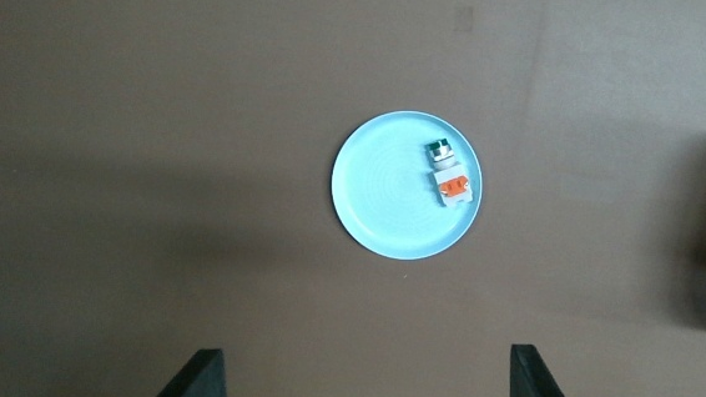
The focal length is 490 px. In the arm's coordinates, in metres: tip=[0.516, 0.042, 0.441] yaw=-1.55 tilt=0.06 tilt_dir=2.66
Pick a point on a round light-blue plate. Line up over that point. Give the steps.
Round light-blue plate: pixel (386, 189)
Going straight down, the gripper lands at: (403, 173)
Error right in the picture ≈ -0.022 m
Error up in the picture ≈ -0.020 m
Picture right, in the arm's axes = (cos(yaw), sin(yaw)) = (cos(-1.55), sin(-1.55)) = (0.021, -1.000)
Picture up, in the arm's axes = (-sin(yaw), cos(yaw)) = (1.000, 0.021)
Move = error right × picture right + error up × picture up = -0.022 × (0.021, -1.000) + (-0.020) × (1.000, 0.021) = (-0.020, 0.022) m
Target = tip + move = (0.516, 0.042) + (-0.020, 0.022) = (0.496, 0.064) m
Distance to move = √((-0.020)² + 0.022²) = 0.030 m
Lined up before the move (within 0.02 m)? 0.030 ≥ 0.02, so no
